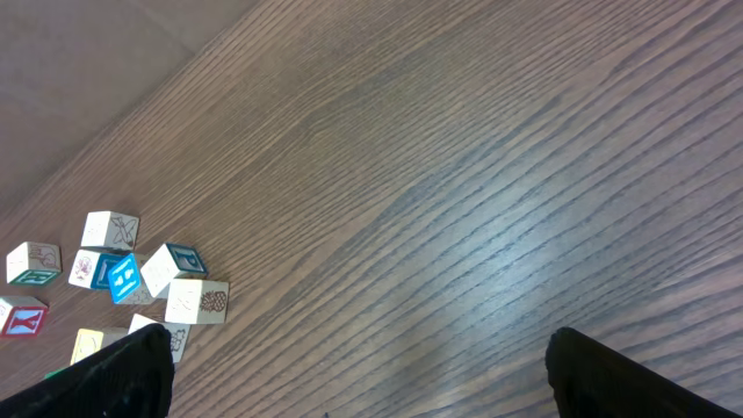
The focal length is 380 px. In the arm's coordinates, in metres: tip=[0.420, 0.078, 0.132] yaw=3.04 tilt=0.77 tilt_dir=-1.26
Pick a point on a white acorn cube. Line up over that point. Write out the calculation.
White acorn cube: at (200, 296)
Where the gripper would land: (455, 325)
Error right in the picture: about -0.170 m
Error up in the picture: about 0.016 m
Picture right, in the arm's axes = (cos(yaw), sin(yaw)) = (cos(3.04), sin(3.04)) = (-0.995, 0.101)
Picture up, in the arm's axes = (-sin(yaw), cos(yaw)) = (-0.101, -0.995)
Move = error right * picture right + error up * picture up = -0.170 * (-0.995, 0.101) + 0.016 * (-0.101, -0.995) = (0.168, -0.033) m
New position = tip + move = (0.420, 0.078) + (0.168, -0.033) = (0.588, 0.045) m
Length of the move = sqrt(0.168^2 + (-0.033)^2) = 0.171 m
Lined up before moving (within 0.02 m)? 0.171 >= 0.02, so no
